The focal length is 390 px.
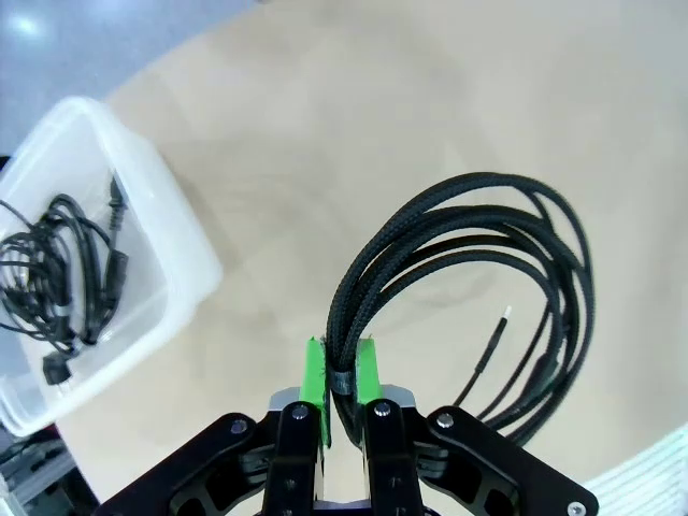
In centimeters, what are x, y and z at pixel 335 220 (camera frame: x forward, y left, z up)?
(33.8, 0.6, 3.9)

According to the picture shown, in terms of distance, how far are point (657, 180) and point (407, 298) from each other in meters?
0.28

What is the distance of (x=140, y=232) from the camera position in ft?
1.16

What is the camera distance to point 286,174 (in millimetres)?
340

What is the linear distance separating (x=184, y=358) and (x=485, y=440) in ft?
1.15

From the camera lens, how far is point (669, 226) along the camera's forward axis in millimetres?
293

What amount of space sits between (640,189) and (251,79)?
1.287 ft

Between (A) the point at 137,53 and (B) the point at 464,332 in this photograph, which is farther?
(A) the point at 137,53

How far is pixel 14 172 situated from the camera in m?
0.26

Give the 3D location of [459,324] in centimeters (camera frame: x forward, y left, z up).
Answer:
(33.3, -10.3, -5.2)

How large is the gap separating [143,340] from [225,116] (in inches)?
8.55

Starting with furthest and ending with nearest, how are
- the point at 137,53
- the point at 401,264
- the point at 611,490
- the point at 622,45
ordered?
the point at 137,53 → the point at 611,490 → the point at 622,45 → the point at 401,264

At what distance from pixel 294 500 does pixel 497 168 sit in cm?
31.2

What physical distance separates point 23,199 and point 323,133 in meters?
0.31

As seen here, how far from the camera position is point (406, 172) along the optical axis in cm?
32.6

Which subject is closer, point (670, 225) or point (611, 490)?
point (670, 225)

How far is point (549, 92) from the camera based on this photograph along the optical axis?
29.9cm

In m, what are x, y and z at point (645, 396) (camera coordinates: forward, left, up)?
(0.312, -0.327, -0.141)

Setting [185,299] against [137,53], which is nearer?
[185,299]

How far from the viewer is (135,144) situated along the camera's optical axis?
297 millimetres

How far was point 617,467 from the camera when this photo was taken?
32.2 centimetres

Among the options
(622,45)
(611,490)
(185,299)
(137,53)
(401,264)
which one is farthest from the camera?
(137,53)

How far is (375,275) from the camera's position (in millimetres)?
141
